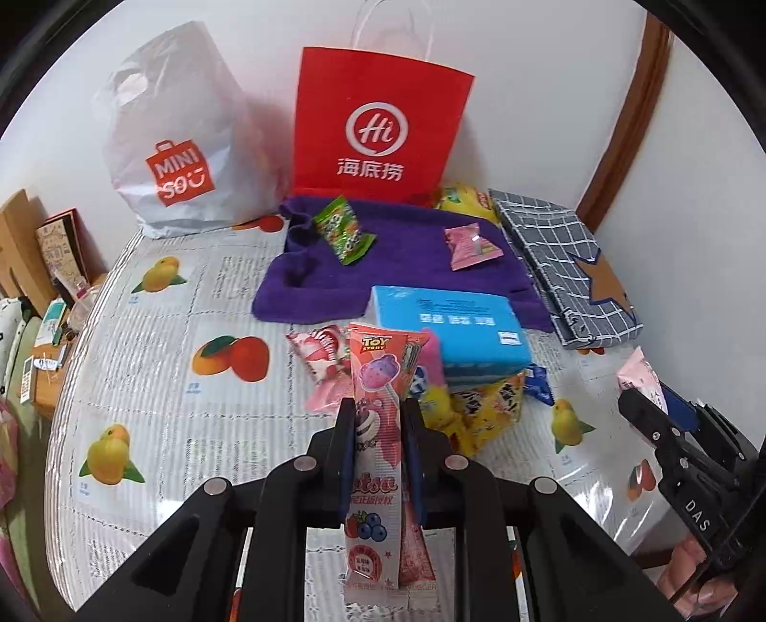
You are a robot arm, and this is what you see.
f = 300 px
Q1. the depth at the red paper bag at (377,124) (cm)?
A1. 32.9 centimeters

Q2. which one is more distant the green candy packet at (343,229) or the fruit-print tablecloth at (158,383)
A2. the green candy packet

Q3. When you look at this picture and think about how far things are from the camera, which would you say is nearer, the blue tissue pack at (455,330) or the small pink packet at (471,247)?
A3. the blue tissue pack

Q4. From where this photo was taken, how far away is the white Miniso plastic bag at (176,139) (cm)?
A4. 23.9 centimeters

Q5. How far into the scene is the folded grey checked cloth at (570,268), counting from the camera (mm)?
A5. 458 millimeters

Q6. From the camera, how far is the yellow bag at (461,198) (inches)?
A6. 18.8 inches

